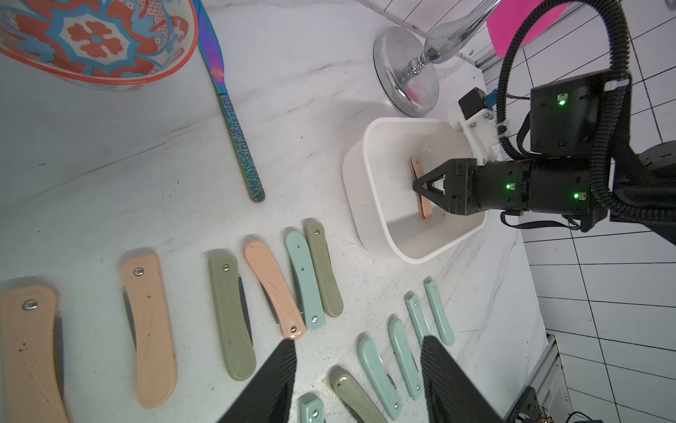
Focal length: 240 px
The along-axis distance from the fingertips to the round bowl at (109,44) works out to 0.157 m.
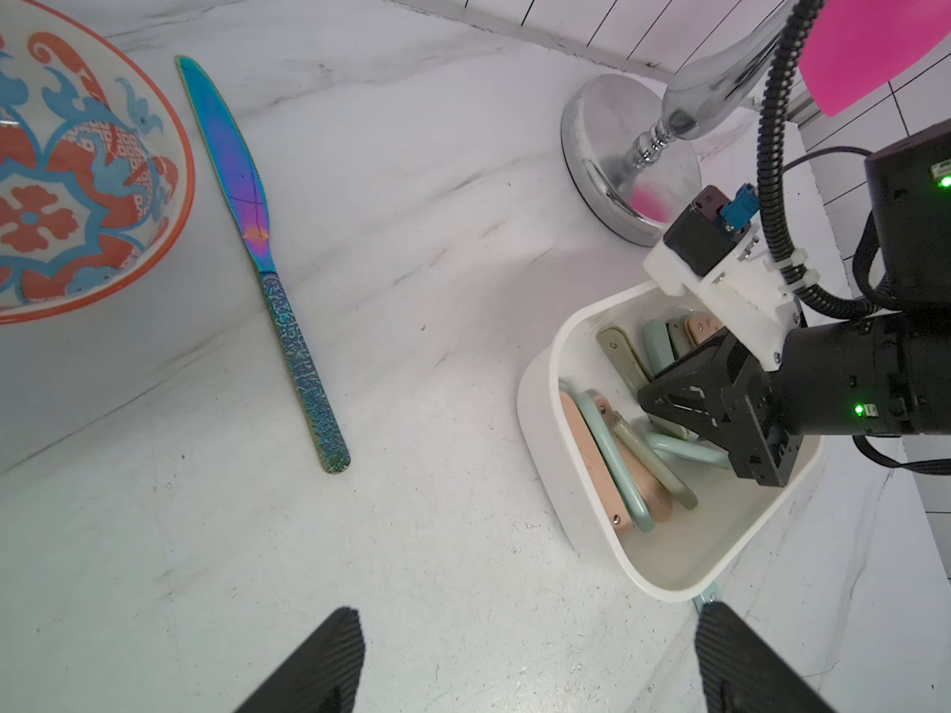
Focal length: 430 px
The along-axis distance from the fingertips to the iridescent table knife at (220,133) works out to 0.196 m.
